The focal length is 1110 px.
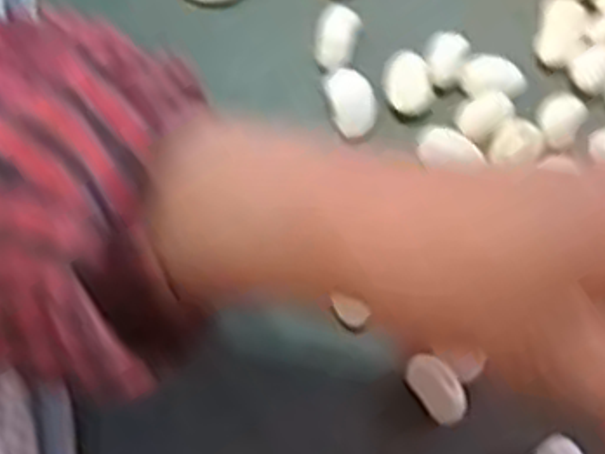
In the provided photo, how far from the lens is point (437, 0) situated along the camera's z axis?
0.432m

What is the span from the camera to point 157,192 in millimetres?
276

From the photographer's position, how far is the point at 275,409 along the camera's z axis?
1.303 ft

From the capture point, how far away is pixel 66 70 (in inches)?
10.99

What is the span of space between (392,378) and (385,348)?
0.43 inches

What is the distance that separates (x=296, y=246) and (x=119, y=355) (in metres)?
0.050

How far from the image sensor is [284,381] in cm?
40.0

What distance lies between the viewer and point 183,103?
29.3 centimetres

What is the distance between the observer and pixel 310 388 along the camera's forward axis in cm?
39.9

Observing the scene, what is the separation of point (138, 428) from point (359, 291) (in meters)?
0.144

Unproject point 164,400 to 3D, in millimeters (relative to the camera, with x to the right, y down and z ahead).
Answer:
(-48, 61, 396)

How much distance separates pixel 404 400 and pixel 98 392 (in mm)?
148

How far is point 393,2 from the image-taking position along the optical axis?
433 mm

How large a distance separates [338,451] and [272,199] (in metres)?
0.143

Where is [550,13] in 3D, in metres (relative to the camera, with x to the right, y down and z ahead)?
(0.098, -0.084, 0.428)

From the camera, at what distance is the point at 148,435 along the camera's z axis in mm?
394

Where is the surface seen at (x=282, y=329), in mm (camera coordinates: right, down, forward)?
(-7, 37, 402)
